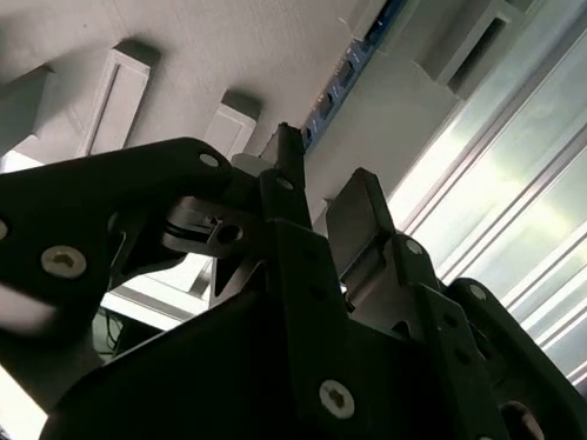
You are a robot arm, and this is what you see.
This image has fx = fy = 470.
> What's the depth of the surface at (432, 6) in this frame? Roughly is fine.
18 cm
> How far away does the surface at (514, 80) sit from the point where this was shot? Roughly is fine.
20 cm
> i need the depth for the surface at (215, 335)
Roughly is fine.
7 cm
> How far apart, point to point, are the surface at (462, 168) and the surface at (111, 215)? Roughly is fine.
18 cm
